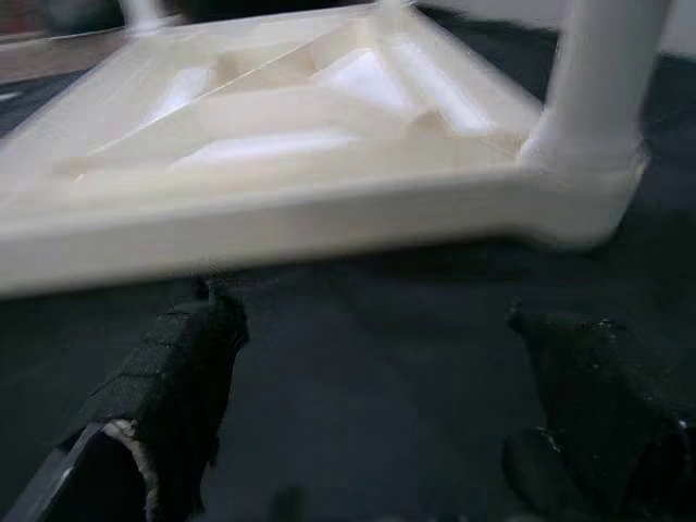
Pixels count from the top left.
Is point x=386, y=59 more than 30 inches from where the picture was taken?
no
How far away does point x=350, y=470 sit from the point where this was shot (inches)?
It's roughly 5.1 inches from the lens.
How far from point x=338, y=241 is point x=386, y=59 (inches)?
Around 9.3 inches, point to point.
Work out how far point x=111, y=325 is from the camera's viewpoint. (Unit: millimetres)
Approximately 188 millimetres.
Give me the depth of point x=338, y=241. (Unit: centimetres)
The depth is 20.4 centimetres.
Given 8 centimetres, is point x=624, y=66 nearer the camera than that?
no
